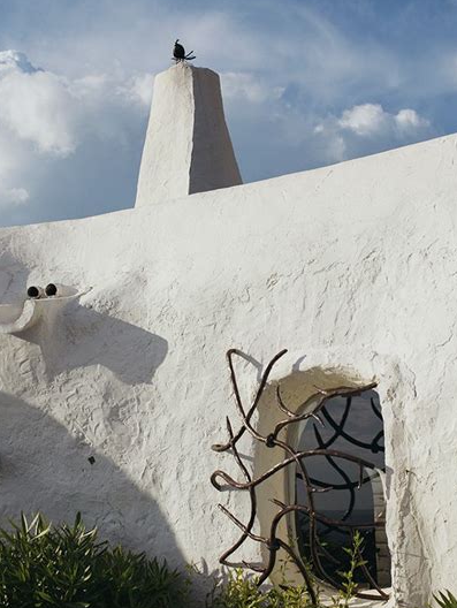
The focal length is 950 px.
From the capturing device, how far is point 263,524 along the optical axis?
667 cm

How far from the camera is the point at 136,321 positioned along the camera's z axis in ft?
24.9

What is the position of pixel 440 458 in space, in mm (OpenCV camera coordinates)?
(1284, 938, 5735)

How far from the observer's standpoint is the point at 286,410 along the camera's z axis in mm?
6493

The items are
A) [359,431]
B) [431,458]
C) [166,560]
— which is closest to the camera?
[431,458]

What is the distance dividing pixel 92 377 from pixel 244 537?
75.8 inches

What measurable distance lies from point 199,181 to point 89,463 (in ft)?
14.7

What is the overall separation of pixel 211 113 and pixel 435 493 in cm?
682

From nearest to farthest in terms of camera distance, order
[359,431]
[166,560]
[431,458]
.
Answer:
1. [431,458]
2. [166,560]
3. [359,431]

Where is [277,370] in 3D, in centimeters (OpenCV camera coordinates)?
(35, 46, 663)

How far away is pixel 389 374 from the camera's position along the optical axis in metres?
6.00

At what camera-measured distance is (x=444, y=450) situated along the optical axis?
5723mm

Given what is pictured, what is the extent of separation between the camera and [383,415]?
19.6 ft

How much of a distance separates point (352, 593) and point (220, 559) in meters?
1.05

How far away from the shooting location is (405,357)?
600 cm

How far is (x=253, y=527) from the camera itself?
6.61 meters

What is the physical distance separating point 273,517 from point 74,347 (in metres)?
2.27

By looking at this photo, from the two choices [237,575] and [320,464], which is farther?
[320,464]

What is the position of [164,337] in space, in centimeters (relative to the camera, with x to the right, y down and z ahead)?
(-50, 26, 737)

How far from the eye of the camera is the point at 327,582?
22.0 feet

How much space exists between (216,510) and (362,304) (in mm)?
1827

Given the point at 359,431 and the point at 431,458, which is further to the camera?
the point at 359,431

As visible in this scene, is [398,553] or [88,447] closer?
[398,553]
